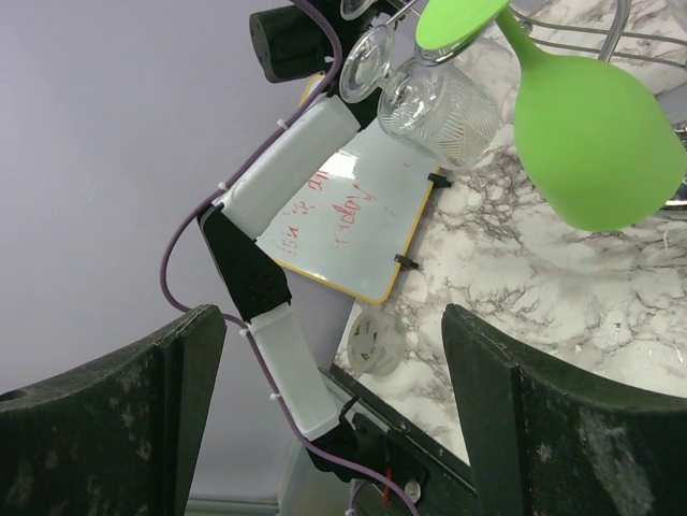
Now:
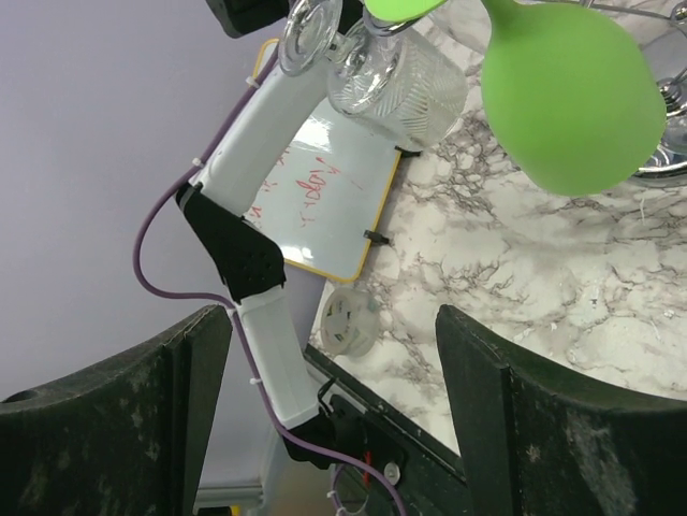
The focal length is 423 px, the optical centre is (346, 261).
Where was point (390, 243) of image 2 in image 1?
[419, 268]
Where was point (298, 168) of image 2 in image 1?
[336, 193]
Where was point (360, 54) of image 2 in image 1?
[408, 85]
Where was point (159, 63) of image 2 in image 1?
[215, 94]
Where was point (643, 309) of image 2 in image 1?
[666, 333]
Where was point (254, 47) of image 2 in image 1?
[301, 83]
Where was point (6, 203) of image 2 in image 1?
[71, 211]
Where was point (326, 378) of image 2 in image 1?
[349, 397]
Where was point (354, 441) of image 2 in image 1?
[376, 457]
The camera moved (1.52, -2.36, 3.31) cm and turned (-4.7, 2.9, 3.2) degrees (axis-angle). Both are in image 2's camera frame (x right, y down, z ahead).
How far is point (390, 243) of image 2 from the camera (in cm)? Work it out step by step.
Same point in image 1: (419, 268)
Lens distortion: small
Without the rotation = (419, 268) rotated by (4.7, -2.9, -3.2) degrees = (397, 230)
Parallax in y = 230 - 243 = -13 px
Pixels from centre = 230 - 261 = -31 px
Depth = (focal length * move down - pixels from centre * move ahead) / parallax = (423 * (-2.36) - (-31) * 3.31) / (-13) = (-998.28 - (-102.61)) / (-13) = -895.67 / (-13) = 68.9 cm
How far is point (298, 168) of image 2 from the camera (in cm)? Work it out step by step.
Same point in image 1: (336, 193)
Lens distortion: small
Without the rotation = (336, 193) rotated by (4.7, -2.9, -3.2) degrees = (309, 158)
Parallax in x = 309 - 298 = 11 px
Pixels from centre = 309 - 346 = -37 px
Depth = (focal length * move right - pixels from centre * move ahead) / parallax = (423 * 1.52 - (-37) * 3.31) / 11 = (642.96 - (-122.47)) / 11 = 765.43 / 11 = 69.6 cm
